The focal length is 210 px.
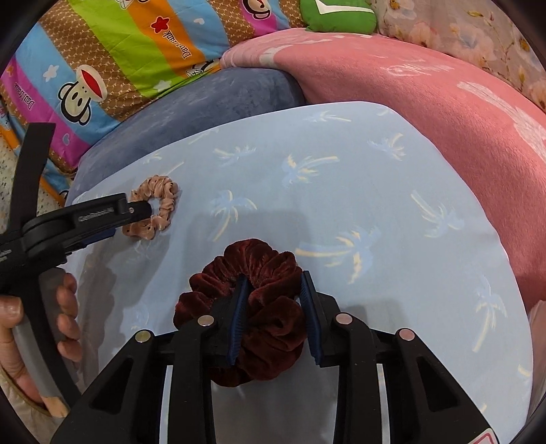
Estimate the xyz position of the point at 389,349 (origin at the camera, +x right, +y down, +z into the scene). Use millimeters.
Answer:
(44, 45, 62)

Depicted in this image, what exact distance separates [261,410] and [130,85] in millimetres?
874

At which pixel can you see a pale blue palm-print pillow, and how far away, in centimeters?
(340, 191), 15.8 centimeters

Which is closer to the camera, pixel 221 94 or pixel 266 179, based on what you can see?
pixel 266 179

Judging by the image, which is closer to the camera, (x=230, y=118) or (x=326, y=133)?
(x=326, y=133)

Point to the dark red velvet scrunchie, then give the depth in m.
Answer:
(269, 323), 0.094 m

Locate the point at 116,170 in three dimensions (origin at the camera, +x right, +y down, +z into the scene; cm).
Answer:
(-34.4, -12.8, 35.3)

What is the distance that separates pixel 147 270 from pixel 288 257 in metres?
0.122

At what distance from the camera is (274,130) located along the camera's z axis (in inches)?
8.94

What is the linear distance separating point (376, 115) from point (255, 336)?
26.9 centimetres

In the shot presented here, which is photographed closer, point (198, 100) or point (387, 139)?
point (387, 139)

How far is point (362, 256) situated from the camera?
12.5cm

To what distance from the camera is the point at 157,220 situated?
170 mm

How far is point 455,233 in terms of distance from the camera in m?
0.115

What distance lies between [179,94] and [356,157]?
2.203ft

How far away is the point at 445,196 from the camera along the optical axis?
134 mm

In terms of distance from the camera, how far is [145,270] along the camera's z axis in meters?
0.154

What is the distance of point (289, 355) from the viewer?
3.54 inches

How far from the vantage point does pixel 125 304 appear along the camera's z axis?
0.139 metres
